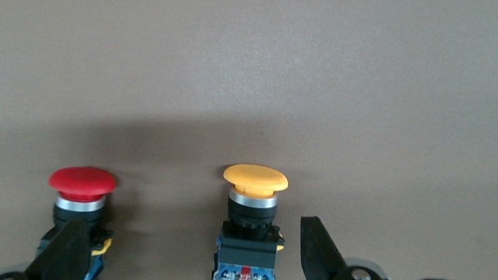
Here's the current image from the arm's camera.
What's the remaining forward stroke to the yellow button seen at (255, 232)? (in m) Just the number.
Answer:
0.049
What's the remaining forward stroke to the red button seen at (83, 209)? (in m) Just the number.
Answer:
0.050
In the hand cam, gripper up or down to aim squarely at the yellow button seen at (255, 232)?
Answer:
down
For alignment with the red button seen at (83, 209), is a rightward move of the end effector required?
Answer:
no
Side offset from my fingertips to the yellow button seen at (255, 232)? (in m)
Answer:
right: 0.033
